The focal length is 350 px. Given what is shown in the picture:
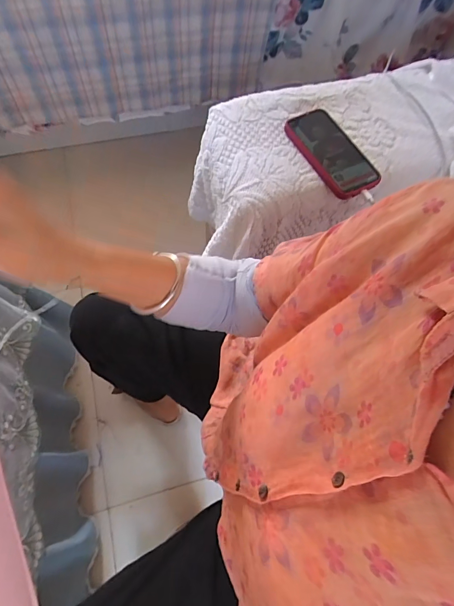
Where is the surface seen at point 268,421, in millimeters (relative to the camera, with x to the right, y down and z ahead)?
(33, 94, 280)

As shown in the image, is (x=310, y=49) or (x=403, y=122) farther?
(x=310, y=49)

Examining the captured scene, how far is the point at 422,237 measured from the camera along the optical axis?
227mm

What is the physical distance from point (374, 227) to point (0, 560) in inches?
21.53

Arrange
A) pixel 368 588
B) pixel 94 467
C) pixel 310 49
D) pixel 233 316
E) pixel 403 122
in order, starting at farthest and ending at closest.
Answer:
pixel 310 49
pixel 94 467
pixel 403 122
pixel 233 316
pixel 368 588

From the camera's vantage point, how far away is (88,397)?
92.4 cm

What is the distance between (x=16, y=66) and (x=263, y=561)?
1076 millimetres

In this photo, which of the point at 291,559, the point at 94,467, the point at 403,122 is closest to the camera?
the point at 291,559

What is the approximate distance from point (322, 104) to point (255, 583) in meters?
0.664

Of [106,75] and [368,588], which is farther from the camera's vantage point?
[106,75]

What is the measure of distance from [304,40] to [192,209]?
0.654 meters

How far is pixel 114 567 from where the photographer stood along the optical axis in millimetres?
767

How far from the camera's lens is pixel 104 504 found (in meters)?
0.825

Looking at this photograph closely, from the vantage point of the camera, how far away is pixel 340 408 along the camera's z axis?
0.790 ft

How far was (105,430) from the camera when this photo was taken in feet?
2.888

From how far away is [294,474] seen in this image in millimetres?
252

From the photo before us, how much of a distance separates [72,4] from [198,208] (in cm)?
50.9

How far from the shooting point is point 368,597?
18.7cm

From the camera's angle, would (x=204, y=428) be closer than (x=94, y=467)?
Yes

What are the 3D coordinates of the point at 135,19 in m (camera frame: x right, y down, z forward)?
(-0.213, -0.658, 0.818)

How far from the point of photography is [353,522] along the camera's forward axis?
20.3 cm

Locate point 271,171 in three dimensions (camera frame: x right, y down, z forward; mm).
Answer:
(68, -202, 543)

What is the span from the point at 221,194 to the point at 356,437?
18.61 inches
